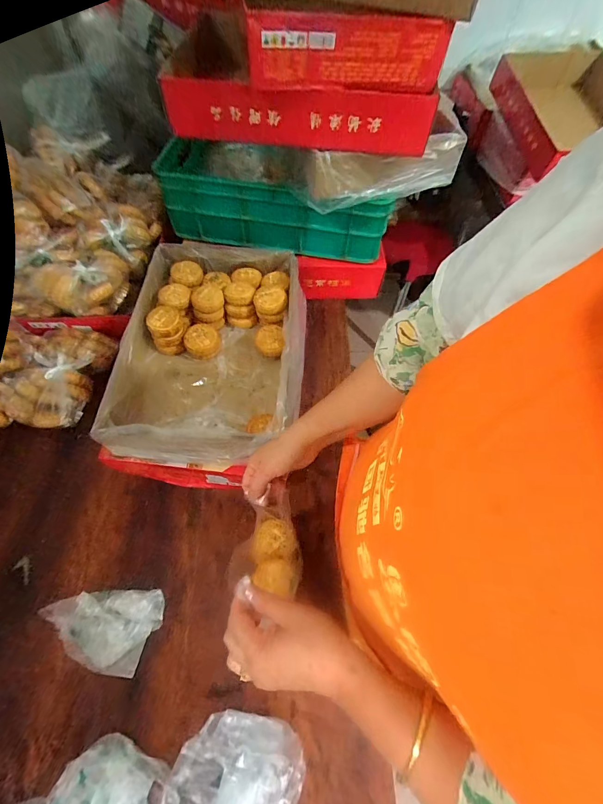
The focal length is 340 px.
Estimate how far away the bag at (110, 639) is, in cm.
53.8
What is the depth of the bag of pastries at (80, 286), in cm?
68.9
